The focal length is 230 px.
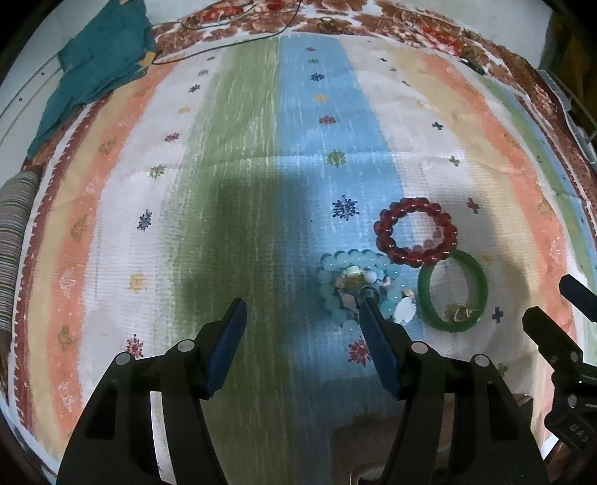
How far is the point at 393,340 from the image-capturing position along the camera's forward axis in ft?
0.26

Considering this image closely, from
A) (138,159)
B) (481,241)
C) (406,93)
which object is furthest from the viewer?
(406,93)

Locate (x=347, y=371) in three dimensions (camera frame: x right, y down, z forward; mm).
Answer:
(33, 90, 146)

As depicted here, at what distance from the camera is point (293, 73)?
0.895 ft

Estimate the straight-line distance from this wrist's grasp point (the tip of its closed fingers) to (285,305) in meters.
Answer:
0.04

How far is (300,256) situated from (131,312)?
0.15 meters

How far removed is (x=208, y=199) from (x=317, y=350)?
15.7 cm

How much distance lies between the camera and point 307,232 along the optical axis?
18.4 cm

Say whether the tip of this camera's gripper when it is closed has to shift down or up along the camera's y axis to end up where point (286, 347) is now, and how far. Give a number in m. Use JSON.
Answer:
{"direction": "down", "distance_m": 0.036}

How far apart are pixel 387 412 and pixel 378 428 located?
0.01m

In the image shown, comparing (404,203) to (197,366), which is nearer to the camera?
(197,366)

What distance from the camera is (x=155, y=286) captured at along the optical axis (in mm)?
161

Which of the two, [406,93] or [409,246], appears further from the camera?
[406,93]

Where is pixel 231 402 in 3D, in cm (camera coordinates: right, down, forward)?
(-5.0, 11.1, 13.0)

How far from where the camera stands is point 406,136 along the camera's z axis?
0.22 meters

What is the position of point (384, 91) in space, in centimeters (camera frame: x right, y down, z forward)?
(11.7, -22.2, 25.8)

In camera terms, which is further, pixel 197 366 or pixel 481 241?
pixel 481 241

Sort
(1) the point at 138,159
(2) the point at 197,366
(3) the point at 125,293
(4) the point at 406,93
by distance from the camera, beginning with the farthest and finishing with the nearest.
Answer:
(4) the point at 406,93
(1) the point at 138,159
(3) the point at 125,293
(2) the point at 197,366

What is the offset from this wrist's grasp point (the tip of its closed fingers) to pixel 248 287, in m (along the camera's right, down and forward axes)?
(-0.040, -0.004, 0.035)

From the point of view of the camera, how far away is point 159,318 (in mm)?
151

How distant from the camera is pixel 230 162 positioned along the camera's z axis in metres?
0.21

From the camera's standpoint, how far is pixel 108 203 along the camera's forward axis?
191 millimetres

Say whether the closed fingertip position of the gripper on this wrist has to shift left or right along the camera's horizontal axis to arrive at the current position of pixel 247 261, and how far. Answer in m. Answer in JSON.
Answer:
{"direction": "left", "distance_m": 0.042}

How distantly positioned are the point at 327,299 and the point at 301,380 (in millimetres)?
63

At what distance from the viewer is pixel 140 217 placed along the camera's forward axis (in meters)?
0.18

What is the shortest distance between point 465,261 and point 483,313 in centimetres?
5.3

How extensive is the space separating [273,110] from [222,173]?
0.353ft
